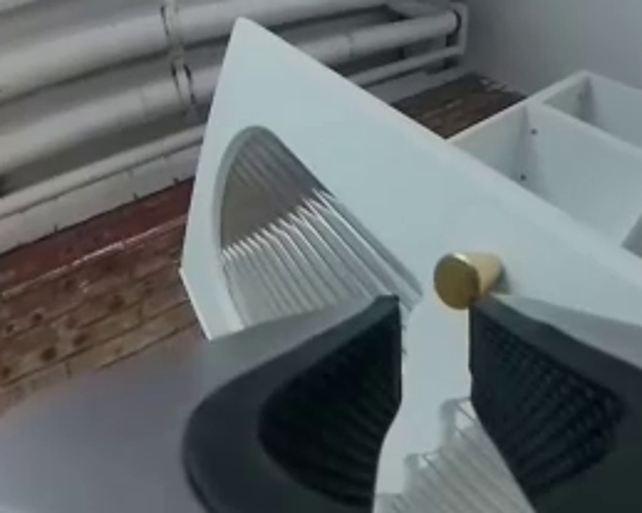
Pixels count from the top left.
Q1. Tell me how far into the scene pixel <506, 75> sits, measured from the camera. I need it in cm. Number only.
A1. 123.0

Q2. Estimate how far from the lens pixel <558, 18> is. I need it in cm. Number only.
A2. 89.8

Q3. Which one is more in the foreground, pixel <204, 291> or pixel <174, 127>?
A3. pixel <204, 291>

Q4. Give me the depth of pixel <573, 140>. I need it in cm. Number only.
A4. 58.8

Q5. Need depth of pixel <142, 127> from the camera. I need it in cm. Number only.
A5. 92.6

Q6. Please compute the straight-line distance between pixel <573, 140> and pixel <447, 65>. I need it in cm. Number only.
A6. 105.7

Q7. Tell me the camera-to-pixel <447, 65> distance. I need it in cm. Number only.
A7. 143.6

